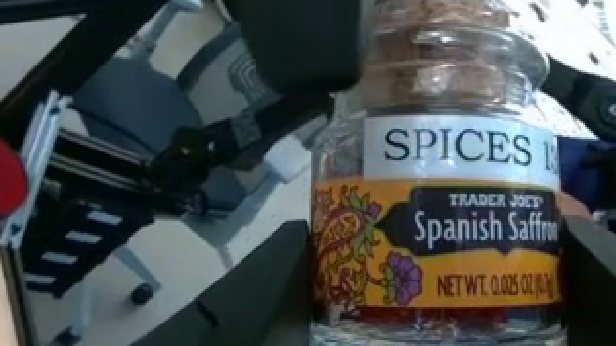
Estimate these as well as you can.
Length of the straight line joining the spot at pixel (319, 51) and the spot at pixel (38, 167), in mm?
611 mm
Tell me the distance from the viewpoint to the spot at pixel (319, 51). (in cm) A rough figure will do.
7 cm
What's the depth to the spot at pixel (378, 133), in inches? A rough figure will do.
3 in
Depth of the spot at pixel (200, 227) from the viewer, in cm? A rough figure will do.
183 cm
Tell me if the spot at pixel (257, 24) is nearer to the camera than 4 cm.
no
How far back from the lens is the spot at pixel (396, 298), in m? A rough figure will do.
0.08 m
